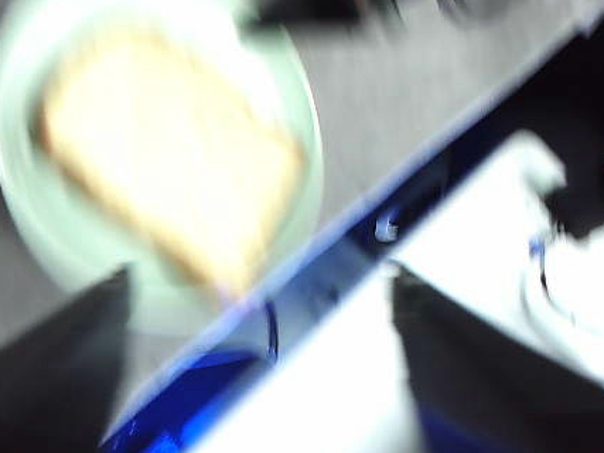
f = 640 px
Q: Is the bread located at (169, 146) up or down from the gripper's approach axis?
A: down
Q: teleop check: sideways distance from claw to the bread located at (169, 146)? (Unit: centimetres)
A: 4.6 centimetres left
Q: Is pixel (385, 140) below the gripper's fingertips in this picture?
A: no
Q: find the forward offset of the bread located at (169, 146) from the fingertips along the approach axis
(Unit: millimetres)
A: 186 millimetres
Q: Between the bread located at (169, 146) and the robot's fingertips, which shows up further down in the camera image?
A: the robot's fingertips
